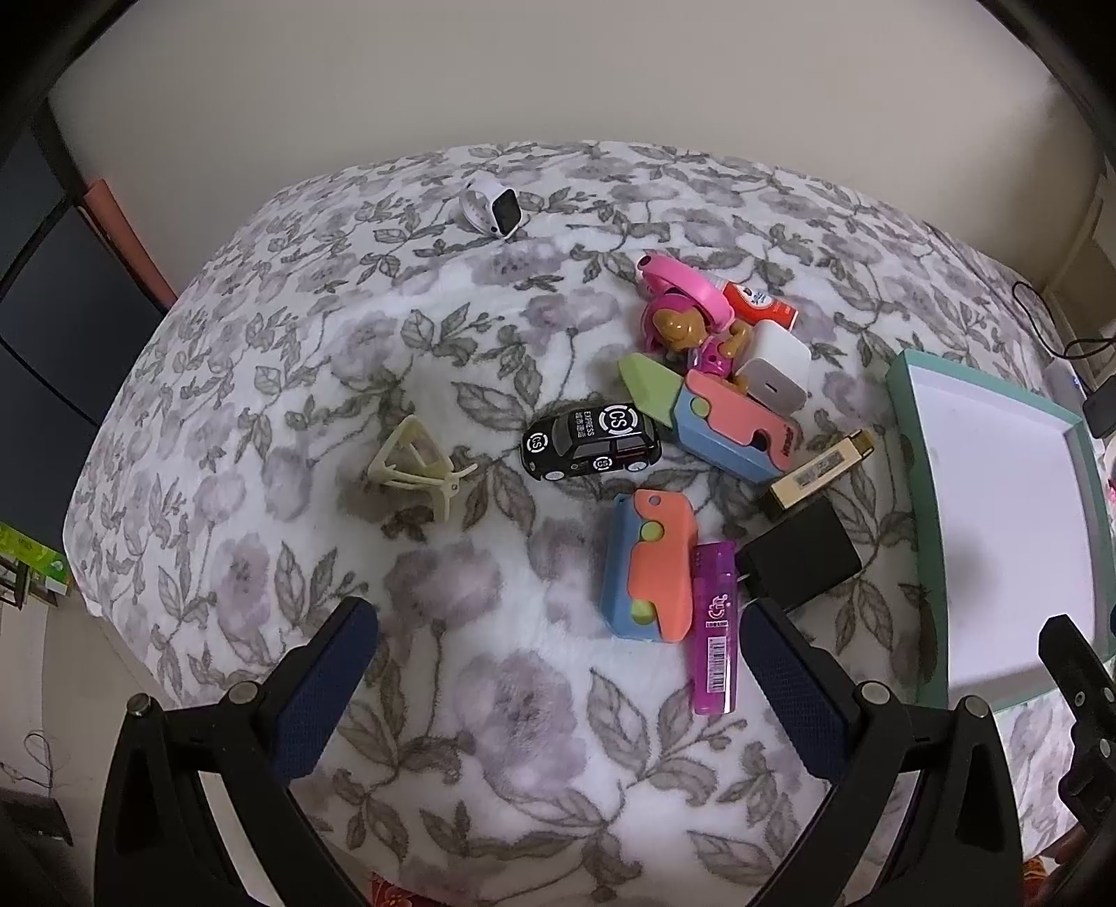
<question>Does the black toy car measure more than 0.8 inches in width?
Options: Yes | No</question>
<answer>Yes</answer>
<question>vertically in the picture, does the white smartwatch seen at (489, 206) go down or up to reach the black toy car?
Options: up | down</question>
<answer>down</answer>
